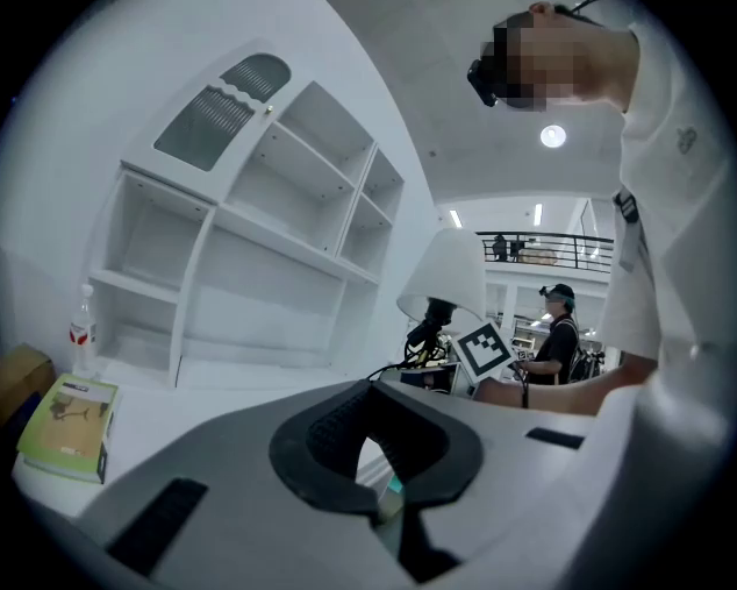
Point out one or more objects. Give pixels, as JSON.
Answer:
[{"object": "lamp", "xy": [444, 277]}]

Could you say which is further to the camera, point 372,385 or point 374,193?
point 374,193

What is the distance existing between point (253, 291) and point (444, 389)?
0.74 meters

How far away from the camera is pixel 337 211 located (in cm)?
70.0

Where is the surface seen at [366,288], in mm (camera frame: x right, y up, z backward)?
(-9, 36, -909)

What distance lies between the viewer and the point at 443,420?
6.1 cm

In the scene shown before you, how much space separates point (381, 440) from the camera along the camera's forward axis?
0.287 ft

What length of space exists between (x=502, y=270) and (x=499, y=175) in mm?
2654

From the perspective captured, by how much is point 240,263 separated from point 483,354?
790 mm

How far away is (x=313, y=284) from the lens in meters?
0.87

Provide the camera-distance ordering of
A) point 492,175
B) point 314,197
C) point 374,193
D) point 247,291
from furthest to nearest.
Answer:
point 492,175, point 374,193, point 314,197, point 247,291

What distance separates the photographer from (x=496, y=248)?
12.708 ft

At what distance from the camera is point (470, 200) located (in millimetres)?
4281

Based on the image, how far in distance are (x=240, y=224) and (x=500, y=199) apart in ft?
19.20

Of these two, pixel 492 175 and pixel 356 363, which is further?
pixel 492 175

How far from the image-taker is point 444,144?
3.55 m

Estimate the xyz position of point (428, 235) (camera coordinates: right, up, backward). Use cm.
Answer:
(65.2, 64.7, -180.1)

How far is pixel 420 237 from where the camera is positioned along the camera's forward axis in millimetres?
1635
